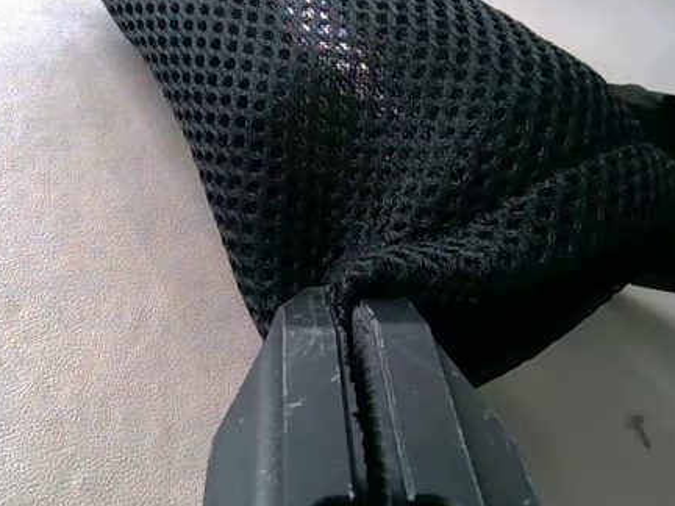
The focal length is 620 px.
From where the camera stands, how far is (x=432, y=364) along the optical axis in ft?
0.235

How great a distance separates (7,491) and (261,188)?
7.2 centimetres

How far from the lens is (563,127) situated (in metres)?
0.119

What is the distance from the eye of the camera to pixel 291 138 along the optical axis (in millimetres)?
126

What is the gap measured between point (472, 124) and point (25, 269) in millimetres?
92

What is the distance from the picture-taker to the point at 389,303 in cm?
8.7

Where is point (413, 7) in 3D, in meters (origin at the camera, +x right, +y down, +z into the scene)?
(0.016, -0.053, 0.136)

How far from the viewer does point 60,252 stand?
12.4 cm

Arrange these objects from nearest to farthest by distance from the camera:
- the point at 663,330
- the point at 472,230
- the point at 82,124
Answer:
the point at 472,230 → the point at 82,124 → the point at 663,330

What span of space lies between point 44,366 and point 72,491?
24 millimetres

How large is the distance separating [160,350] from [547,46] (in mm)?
100

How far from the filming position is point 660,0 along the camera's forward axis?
426 mm

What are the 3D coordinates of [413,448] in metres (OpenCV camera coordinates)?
(0.007, 0.020, 0.062)

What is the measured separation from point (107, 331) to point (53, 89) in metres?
0.068

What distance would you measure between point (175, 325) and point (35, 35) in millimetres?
93

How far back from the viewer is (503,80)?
0.123 metres

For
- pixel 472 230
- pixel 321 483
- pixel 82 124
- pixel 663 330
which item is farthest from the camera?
pixel 663 330

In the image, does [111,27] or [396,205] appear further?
[111,27]

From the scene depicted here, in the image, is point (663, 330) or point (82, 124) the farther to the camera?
point (663, 330)

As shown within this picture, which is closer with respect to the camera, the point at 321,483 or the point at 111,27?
the point at 321,483

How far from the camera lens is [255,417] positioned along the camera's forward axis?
0.209 feet

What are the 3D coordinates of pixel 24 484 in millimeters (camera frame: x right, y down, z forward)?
(-52, 39, 97)

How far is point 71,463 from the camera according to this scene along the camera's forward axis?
0.335ft
